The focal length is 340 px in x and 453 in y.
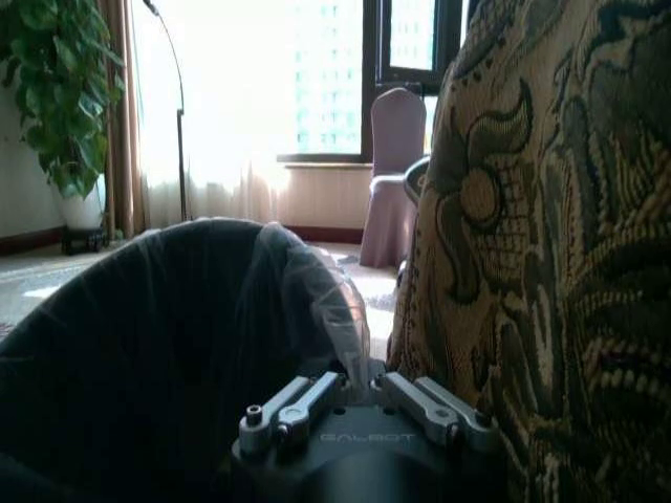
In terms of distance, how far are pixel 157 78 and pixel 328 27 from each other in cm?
150.8

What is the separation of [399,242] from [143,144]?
7.812ft

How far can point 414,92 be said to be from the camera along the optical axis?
2648 millimetres

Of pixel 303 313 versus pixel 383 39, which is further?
pixel 383 39

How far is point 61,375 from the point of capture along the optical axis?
0.665ft

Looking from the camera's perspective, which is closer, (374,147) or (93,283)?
(93,283)

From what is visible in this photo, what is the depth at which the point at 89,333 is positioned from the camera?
216mm

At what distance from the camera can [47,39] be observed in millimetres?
2185

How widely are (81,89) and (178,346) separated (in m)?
2.708

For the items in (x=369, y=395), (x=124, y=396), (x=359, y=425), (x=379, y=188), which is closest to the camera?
(x=359, y=425)

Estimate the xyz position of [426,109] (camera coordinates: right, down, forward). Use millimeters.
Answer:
(676, -860, 2599)

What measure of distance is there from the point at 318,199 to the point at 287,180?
287 millimetres

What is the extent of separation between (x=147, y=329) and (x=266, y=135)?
265.9cm

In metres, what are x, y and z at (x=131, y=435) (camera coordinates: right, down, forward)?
(-0.134, 0.085, 0.220)

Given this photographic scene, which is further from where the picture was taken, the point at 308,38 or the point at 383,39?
the point at 308,38

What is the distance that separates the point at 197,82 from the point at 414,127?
5.898 feet

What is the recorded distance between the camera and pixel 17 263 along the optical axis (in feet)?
7.270

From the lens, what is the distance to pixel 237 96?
2.739 m

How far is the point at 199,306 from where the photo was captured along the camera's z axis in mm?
246

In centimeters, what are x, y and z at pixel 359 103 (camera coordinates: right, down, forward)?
(17.5, -95.9, 278.8)

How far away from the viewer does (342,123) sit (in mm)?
2846

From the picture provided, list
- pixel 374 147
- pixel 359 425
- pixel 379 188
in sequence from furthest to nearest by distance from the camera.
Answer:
pixel 374 147 → pixel 379 188 → pixel 359 425

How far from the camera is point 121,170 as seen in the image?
2.864 meters
